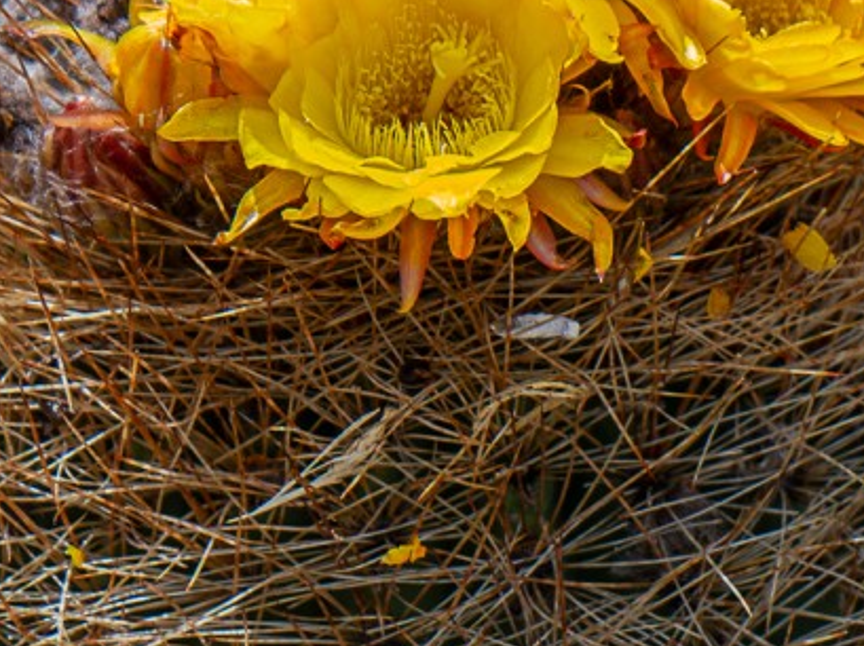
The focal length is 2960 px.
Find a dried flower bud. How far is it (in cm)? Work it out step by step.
Pixel: (100, 157)
Endpoints: (53, 119), (157, 201)
Size in pixels = sqrt((157 - 53)**2 + (201 - 119)**2) = 132 px
Real size ~ 2.2 cm
Distance = focal length * real size / size in pixels = 2960 * 2.2 / 132 = 49.3 cm
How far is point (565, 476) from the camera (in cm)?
50.1
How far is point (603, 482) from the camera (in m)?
0.499
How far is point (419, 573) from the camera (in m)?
0.490
